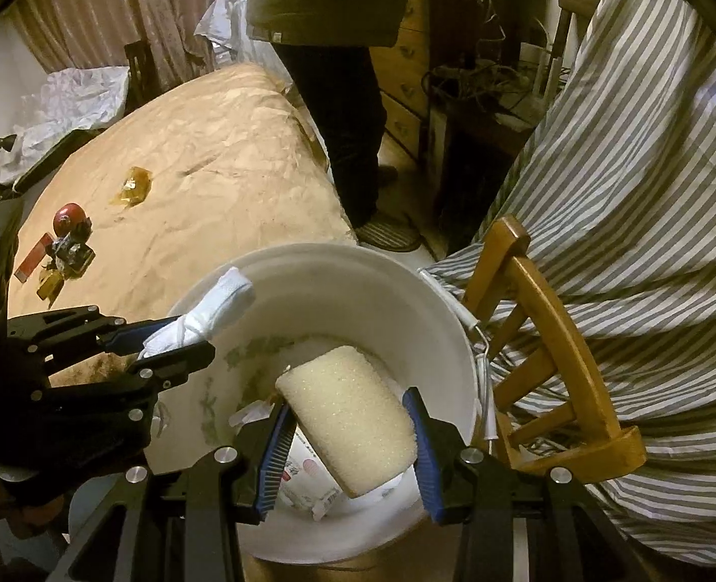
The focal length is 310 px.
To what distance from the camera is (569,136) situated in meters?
0.45

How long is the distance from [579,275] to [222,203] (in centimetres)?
63.1

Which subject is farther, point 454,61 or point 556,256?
point 454,61

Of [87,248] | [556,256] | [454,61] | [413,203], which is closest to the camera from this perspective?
[87,248]

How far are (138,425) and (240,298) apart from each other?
10.7 cm

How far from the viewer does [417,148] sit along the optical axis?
135.8 cm

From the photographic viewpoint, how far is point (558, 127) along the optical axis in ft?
1.54

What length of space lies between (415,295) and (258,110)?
0.60m

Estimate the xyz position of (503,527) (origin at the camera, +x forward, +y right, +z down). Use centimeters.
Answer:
(4.7, 3.3, 5.0)

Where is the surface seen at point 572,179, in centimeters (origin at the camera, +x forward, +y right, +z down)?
(47.6, 42.0, -22.8)

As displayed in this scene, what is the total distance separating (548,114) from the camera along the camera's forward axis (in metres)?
0.49

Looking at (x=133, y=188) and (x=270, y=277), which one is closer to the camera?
(x=270, y=277)

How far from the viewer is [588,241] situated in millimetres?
452

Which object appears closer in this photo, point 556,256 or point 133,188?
point 133,188

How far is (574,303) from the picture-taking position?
0.50 meters

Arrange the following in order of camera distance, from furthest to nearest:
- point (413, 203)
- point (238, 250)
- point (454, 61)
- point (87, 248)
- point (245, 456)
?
point (413, 203)
point (454, 61)
point (87, 248)
point (238, 250)
point (245, 456)

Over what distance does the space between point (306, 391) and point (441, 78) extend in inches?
46.66

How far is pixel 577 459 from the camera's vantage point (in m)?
0.19

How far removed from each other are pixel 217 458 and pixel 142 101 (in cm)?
281.1

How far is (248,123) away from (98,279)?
42.6 cm

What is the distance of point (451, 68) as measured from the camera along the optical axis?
85.7cm

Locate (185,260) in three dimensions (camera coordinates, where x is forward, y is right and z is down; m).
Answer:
(0.344, -0.214, -0.042)

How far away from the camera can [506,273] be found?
1.067 feet
